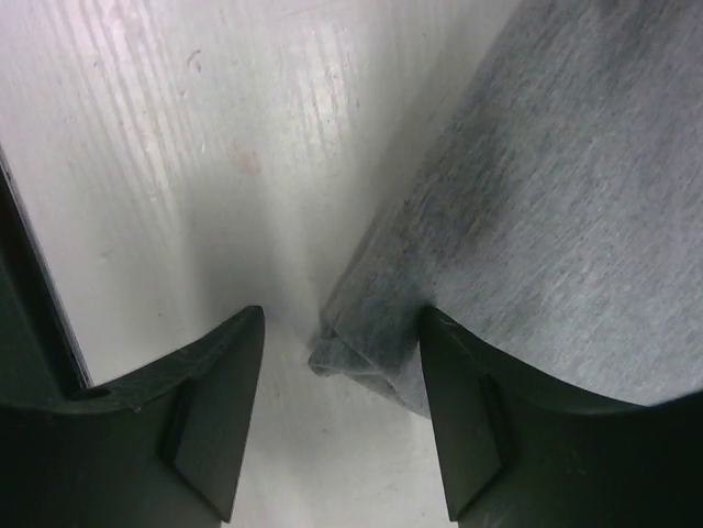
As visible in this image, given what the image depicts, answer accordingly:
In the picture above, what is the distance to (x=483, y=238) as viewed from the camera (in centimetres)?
15.2

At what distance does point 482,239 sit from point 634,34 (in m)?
0.082

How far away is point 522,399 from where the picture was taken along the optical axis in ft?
0.228

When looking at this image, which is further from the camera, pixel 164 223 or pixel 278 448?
pixel 278 448

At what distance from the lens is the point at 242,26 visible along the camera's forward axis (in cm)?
12.5

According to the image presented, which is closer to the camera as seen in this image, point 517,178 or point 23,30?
point 23,30

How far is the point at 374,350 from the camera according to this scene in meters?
0.157

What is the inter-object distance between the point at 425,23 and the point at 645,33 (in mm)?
73

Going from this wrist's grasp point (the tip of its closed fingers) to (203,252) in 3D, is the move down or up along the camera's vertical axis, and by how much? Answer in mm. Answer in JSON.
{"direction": "up", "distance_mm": 22}

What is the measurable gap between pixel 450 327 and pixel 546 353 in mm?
75

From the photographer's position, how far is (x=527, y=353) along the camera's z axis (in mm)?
171

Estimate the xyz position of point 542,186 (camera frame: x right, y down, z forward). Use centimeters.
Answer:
(6.7, -2.7, 15.1)

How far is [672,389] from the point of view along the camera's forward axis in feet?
0.631

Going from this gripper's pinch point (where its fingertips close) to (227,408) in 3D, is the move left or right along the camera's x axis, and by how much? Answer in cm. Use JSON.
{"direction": "left", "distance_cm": 2.6}

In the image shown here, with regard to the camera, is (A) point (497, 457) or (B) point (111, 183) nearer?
(A) point (497, 457)

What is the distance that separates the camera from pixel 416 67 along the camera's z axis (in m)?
0.138

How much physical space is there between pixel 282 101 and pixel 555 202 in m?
0.100

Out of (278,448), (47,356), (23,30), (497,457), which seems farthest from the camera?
(278,448)

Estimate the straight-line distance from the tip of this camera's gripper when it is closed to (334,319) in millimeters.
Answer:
7

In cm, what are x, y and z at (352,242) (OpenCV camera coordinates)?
(0.1, -0.7, 15.1)

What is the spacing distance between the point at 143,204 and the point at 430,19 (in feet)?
0.351

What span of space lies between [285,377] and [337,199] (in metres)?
0.069

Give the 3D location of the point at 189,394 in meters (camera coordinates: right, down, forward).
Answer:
(-0.030, 0.024, 0.080)

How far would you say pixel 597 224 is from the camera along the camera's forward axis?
0.159m

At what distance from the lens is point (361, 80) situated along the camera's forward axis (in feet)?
0.447

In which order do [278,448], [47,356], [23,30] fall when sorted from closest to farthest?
[23,30] → [47,356] → [278,448]

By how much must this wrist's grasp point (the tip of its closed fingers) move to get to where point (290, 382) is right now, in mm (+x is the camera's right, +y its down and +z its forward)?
(-19, 26, 13)
